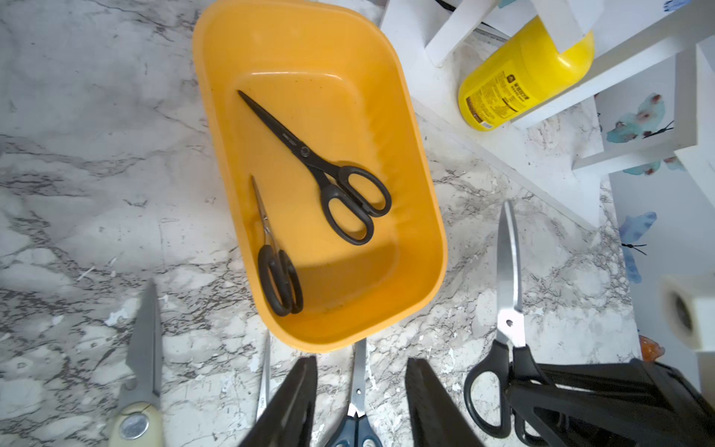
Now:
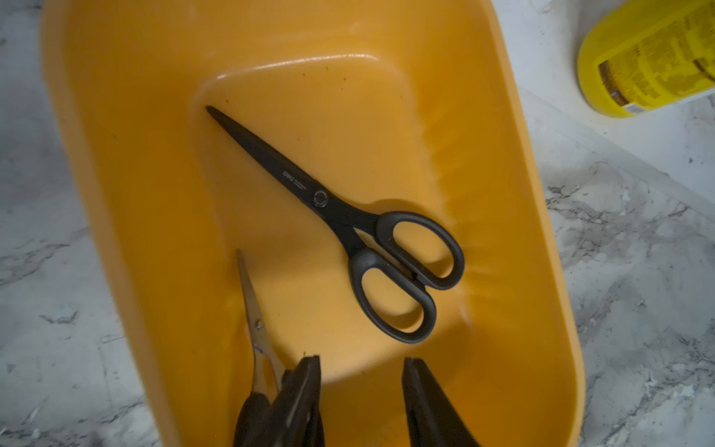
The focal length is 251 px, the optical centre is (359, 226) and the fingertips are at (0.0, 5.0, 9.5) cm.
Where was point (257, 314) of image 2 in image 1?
[264, 213]
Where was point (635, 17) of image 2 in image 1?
[479, 75]
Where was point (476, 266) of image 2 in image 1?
[397, 202]
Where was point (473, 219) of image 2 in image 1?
[395, 176]
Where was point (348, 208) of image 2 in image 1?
[321, 160]
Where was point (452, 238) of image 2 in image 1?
[384, 187]
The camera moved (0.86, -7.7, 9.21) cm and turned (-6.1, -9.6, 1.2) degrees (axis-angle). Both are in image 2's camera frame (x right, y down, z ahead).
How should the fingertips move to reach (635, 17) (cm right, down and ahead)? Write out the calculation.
In image 1: (479, 75)
Lens distortion: small
Corrected for the turn = (479, 75) rotated by (6.1, 9.6, -1.2) degrees = (544, 13)
Disparity in x = 544 − 635 = -91 px
Pixels from centre = 544 − 359 = 185 px
Depth = (focal length × move right − pixels from centre × move ahead) / disparity = (251 × 0.86 − 185 × 9.21) / (-91) = (215.86 − 1703.85) / (-91) = -1487.99 / (-91) = 16.4 cm
Right of the camera ≈ 18.1 cm
Down from the camera ≈ -12.9 cm
Offset = (right, down, depth) − fingertips = (18.1, -12.9, 16.4) − (0.0, 5.0, 9.5) = (18.1, -17.9, 6.9) cm
Between the fingers? no
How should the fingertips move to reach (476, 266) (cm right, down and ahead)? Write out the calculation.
In image 1: (397, 202)
Lens distortion: small
Corrected for the turn = (397, 202) rotated by (6.1, 9.6, -1.2) degrees = (442, 172)
Disparity in y = 172 − 266 = -94 px
Pixels from centre = 172 − 226 = -54 px
Depth = (focal length × move down − pixels from centre × move ahead) / disparity = (251 × (-7.7) − (-54) × 9.21) / (-94) = (-1932.7 − (-497.34)) / (-94) = -1435.36 / (-94) = 15.3 cm
Right of the camera = (x − centre x) × depth / focal length = (476 − 359) × 15.3 / 251 = 7.1 cm
Down from the camera = (y − centre y) × depth / focal length = (266 − 226) × 15.3 / 251 = 2.4 cm
Offset = (right, down, depth) − fingertips = (7.1, 2.4, 15.3) − (0.0, 5.0, 9.5) = (7.1, -2.6, 5.8) cm
Between the fingers? no
